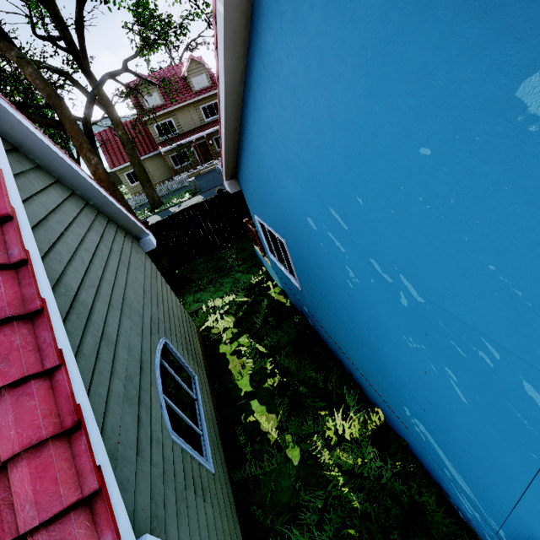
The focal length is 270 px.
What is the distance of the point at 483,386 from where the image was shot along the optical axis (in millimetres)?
2109

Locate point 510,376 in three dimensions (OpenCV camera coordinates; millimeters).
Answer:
(1617, 717, 1812)

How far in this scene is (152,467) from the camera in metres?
2.82

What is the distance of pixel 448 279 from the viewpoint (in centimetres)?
192

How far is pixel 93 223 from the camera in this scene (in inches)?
180

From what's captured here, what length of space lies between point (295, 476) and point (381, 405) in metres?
1.98

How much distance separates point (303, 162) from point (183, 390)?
4.31 m

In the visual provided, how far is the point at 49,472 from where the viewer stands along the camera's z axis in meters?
1.64

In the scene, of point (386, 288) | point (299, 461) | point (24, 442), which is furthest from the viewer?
point (299, 461)

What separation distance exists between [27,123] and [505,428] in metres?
5.75

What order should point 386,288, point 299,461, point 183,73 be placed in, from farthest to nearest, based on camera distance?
point 183,73 > point 299,461 > point 386,288

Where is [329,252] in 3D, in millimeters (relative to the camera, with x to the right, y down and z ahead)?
(818, -238, 3711)

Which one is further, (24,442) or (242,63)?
(242,63)

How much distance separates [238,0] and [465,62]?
2.31 meters

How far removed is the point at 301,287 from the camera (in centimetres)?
622

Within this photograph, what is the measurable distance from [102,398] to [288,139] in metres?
3.41

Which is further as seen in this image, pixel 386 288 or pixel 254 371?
pixel 254 371

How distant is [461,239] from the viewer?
166 centimetres

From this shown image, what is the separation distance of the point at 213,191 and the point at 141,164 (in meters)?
5.88

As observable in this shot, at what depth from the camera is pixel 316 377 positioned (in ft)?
20.1

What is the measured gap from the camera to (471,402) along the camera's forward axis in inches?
92.4

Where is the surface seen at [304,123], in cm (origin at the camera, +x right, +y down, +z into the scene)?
(34, -148, 272)

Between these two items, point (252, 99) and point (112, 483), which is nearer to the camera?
point (112, 483)
